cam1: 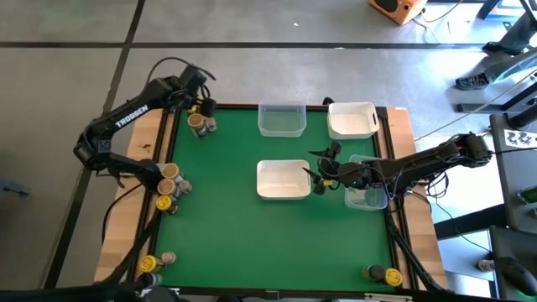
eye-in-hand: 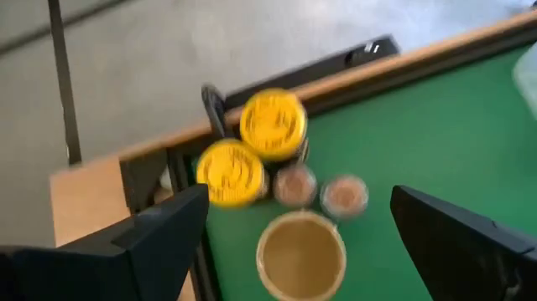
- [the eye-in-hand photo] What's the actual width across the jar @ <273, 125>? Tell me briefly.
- Just about 48 millimeters.
